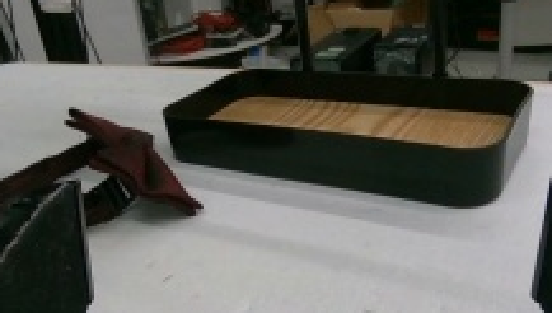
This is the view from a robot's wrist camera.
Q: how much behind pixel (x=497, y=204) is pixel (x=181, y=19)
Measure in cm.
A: around 272.2 centimeters
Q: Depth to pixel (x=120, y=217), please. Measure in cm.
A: around 28.1 centimeters
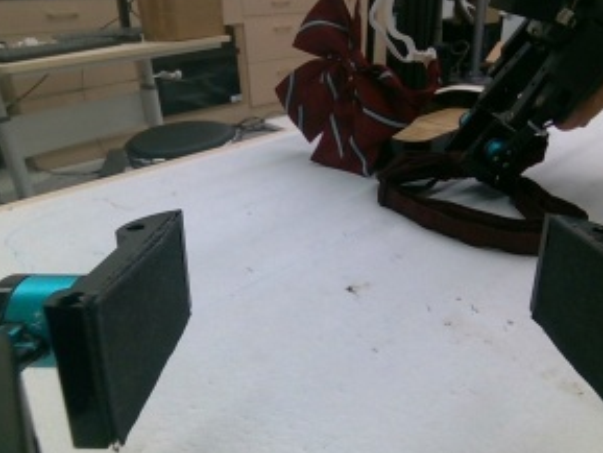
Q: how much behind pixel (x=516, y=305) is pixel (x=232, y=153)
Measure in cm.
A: around 21.5 centimeters
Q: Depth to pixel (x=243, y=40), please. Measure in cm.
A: around 271.1 centimeters
